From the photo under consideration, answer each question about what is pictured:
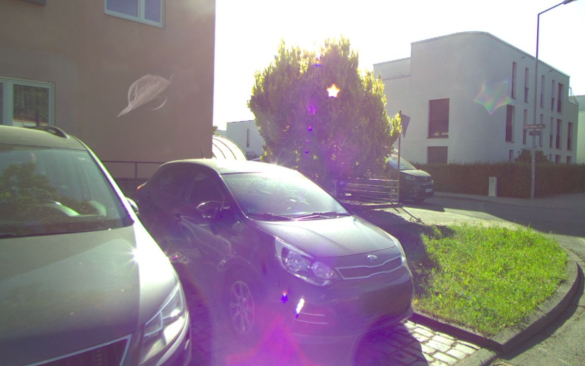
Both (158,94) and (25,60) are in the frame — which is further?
(158,94)

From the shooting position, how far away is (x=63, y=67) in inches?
394

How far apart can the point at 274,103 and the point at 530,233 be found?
22.2ft

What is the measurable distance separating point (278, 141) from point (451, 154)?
17.1m

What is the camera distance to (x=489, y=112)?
81.9 feet

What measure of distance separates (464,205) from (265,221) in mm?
12854

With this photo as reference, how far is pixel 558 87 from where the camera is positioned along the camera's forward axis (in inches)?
1294

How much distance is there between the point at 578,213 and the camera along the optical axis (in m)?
13.0

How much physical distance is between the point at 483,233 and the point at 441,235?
94 centimetres

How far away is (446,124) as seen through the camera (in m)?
25.7

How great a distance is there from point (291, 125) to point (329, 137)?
1.74 metres

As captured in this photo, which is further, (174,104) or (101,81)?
(174,104)

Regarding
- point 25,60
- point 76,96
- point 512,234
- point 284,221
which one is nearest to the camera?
point 284,221

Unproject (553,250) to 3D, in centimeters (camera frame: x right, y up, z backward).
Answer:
(435, -107, -695)

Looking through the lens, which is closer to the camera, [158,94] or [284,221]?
[284,221]

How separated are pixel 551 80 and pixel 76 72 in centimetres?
3335

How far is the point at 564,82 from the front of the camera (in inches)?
1353

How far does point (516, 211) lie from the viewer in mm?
13446

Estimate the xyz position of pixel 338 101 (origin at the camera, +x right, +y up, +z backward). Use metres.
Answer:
(1.25, 2.14, -11.46)

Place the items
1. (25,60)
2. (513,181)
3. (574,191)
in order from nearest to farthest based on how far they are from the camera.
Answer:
(25,60)
(513,181)
(574,191)

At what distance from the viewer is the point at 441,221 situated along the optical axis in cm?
1000

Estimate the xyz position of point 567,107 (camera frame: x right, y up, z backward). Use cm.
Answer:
(2291, 608, -3438)

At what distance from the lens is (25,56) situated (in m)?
9.52
